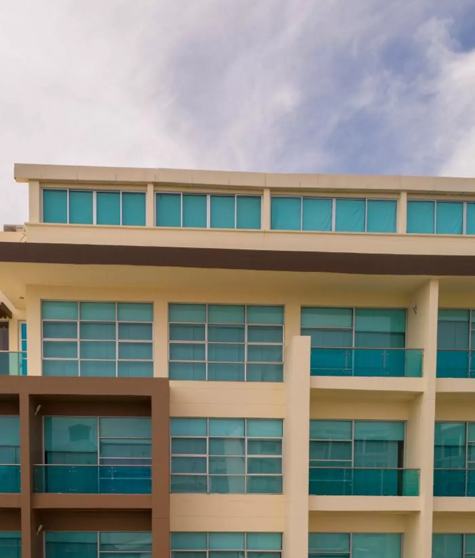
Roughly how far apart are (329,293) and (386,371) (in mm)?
2686

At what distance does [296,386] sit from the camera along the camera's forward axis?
11990mm

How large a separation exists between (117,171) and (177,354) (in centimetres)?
538

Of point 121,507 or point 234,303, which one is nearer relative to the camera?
point 121,507

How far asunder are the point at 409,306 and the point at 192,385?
658cm

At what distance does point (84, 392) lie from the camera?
11765mm

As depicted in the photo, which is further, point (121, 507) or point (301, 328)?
point (301, 328)

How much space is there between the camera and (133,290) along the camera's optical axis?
44.2 ft

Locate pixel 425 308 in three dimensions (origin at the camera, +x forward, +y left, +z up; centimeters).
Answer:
(1290, -503, -84)

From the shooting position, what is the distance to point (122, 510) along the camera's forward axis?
12071mm

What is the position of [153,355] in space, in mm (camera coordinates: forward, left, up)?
(13140, 2335, -2178)

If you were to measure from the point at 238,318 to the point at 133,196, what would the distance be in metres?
4.59

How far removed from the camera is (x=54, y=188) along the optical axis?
46.3 feet

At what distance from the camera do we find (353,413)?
1307 centimetres

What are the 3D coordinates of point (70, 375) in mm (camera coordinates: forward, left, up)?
(12959, 4596, -2699)

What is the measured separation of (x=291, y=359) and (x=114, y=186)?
6.99 m

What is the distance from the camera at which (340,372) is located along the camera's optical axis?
42.4 feet

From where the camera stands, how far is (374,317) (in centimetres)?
1376

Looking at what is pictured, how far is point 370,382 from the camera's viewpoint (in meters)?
12.3

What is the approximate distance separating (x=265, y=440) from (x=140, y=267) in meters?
5.69
